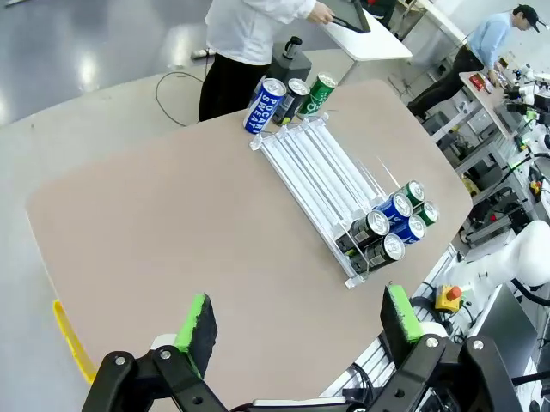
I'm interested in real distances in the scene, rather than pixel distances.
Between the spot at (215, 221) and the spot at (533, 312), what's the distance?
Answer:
roughly 359.5 cm
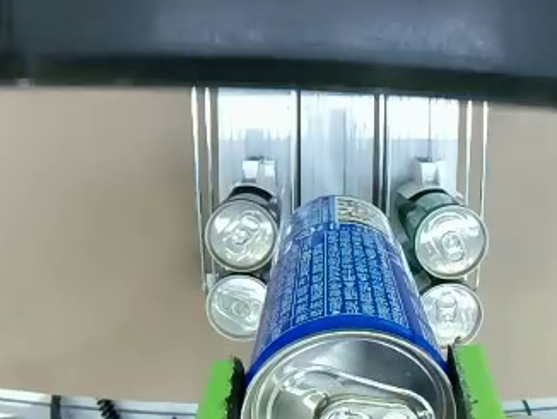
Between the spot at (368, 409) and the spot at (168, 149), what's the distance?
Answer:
roughly 45.0 cm
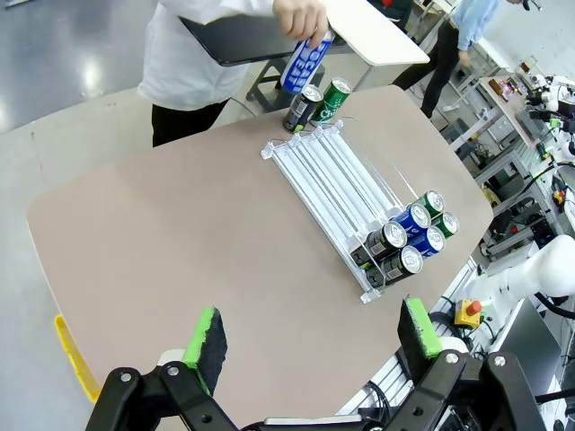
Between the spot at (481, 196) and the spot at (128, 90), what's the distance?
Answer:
roughly 194.6 cm
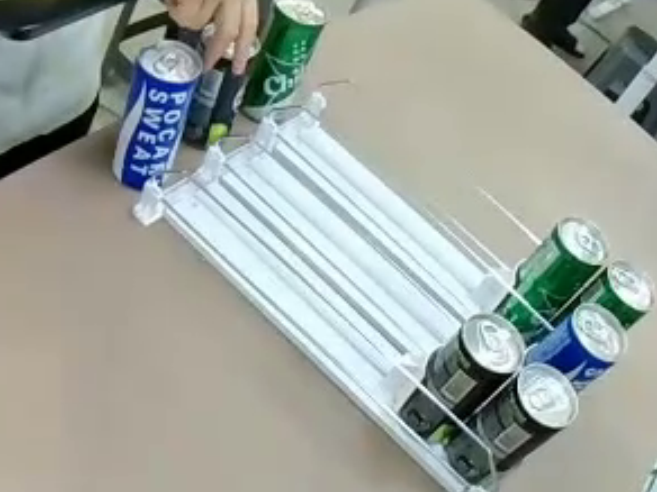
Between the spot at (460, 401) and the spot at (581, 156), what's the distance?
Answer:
roughly 52.9 cm
